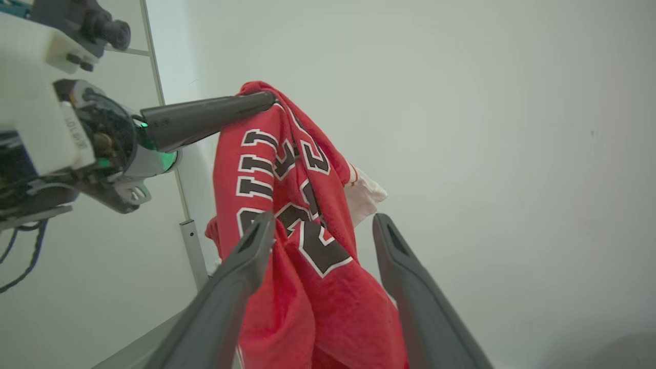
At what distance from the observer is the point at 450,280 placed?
0.568 m

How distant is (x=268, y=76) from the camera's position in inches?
26.91

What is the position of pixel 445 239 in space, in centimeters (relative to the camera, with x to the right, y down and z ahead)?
(27.8, 7.6, 54.8)

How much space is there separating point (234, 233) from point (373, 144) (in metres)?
0.490

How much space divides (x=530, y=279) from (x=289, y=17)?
2.612 feet

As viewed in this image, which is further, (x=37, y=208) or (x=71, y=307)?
(x=71, y=307)

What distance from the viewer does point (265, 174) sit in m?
0.160

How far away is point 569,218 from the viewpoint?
1.367ft

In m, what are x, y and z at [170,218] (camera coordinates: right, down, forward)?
(-0.495, 0.042, 0.821)

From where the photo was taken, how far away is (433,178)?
1.730ft

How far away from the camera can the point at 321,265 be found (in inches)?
6.15

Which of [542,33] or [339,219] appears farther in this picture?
[542,33]

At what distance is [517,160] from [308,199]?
1.496 feet

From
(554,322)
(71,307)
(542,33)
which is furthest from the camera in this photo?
(71,307)

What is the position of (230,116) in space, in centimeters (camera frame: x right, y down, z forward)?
(-6.1, -6.0, 16.7)

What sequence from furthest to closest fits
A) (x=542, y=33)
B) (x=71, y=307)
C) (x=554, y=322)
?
(x=71, y=307), (x=554, y=322), (x=542, y=33)

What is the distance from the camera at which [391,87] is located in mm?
523

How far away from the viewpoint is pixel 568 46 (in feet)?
1.168

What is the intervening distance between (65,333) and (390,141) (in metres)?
0.933

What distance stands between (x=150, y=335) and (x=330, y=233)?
0.910m

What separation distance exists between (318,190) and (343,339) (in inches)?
3.95

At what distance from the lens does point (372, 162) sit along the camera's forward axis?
59.3 centimetres

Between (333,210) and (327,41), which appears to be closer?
(333,210)
